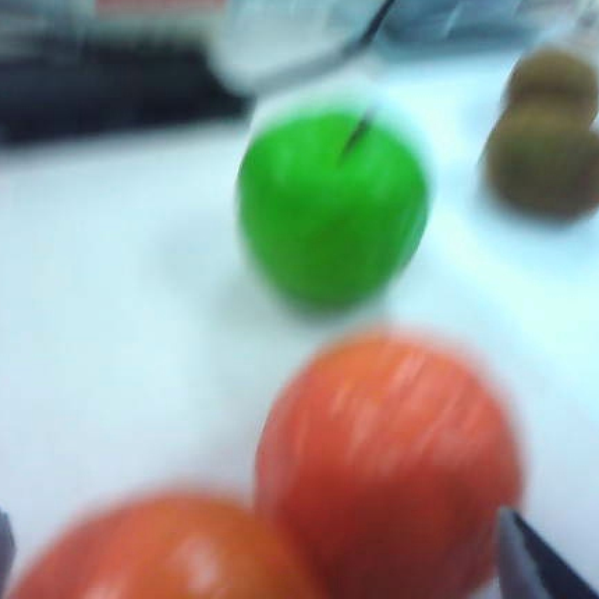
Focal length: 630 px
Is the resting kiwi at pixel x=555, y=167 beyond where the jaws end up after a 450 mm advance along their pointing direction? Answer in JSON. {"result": false}
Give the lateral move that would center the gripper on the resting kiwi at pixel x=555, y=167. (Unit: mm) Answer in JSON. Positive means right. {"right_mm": 128}
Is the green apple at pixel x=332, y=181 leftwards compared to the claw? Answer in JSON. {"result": false}
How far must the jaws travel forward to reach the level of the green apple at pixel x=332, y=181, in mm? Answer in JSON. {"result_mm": 151}
